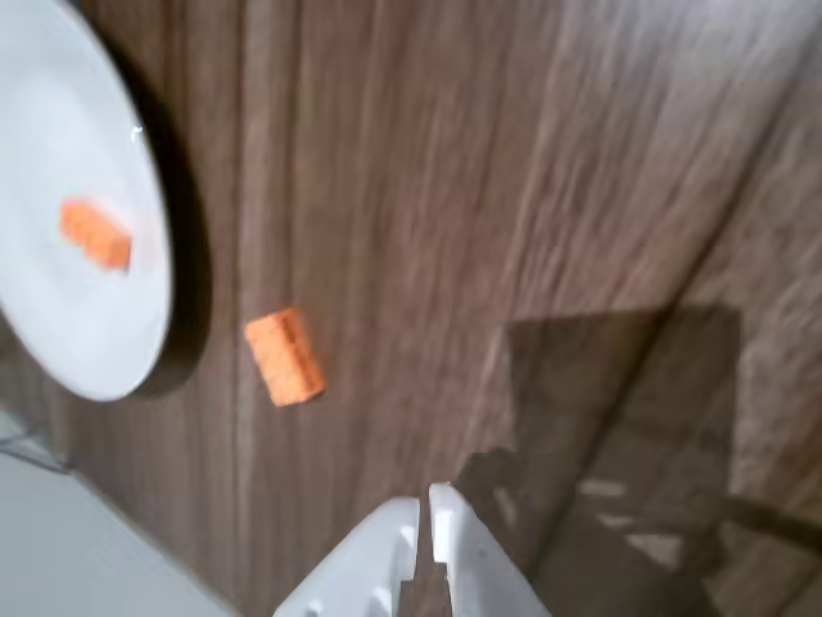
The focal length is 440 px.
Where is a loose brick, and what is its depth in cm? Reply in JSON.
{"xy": [283, 357], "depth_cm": 16.7}
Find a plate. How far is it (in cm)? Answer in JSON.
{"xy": [72, 327], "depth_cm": 25.6}
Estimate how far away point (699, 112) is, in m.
0.09
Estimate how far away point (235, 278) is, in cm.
18.6
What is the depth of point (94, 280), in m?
0.24
